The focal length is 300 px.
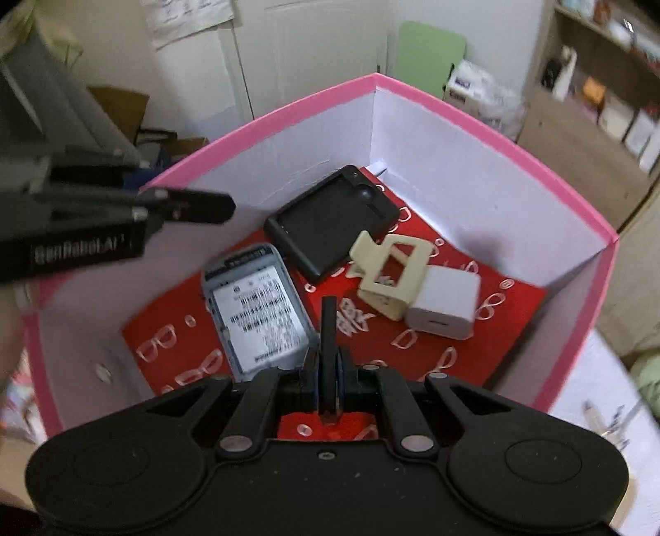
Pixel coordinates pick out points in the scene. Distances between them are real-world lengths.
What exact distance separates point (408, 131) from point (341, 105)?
55mm

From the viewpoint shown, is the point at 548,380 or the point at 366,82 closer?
the point at 548,380

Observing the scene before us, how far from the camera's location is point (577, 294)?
0.130 meters

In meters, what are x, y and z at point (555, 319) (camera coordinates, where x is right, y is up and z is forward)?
(0.133, -0.018, 0.142)

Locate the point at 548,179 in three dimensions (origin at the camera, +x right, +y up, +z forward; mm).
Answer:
(135, 66, 141)

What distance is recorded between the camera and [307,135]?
0.658 feet

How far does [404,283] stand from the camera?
7.58 inches

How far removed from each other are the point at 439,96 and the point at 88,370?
1.591 meters

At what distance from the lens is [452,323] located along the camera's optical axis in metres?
0.183

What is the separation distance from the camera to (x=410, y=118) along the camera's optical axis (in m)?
0.199

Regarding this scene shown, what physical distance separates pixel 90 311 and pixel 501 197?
0.289 metres

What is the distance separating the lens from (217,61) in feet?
2.777

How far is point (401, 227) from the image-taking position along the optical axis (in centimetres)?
23.6

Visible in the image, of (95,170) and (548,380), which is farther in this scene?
(95,170)

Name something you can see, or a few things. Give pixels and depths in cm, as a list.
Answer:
- cream clip (388, 272): 20.7 cm
- white charger cube (444, 303): 18.7 cm
- barcode label (256, 309): 20.2 cm
- black tray (330, 218): 22.5 cm
- pink box (480, 129): 16.2 cm

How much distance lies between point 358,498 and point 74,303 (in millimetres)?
196

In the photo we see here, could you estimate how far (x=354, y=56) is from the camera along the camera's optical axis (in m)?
1.178
